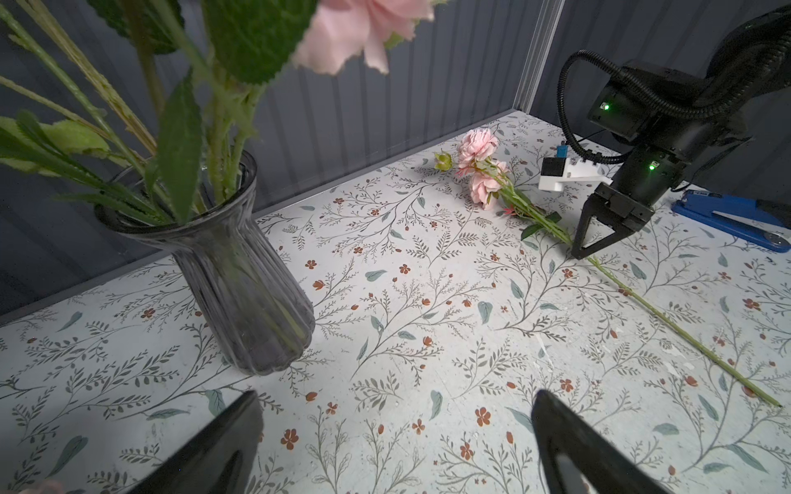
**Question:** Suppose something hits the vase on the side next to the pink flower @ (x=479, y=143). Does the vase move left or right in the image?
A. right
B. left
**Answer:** B

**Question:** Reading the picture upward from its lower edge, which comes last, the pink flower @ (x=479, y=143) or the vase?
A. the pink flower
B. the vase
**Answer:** A

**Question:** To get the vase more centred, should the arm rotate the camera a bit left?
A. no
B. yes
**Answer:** B

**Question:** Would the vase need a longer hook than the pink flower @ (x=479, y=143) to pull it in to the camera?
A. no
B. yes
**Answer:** A

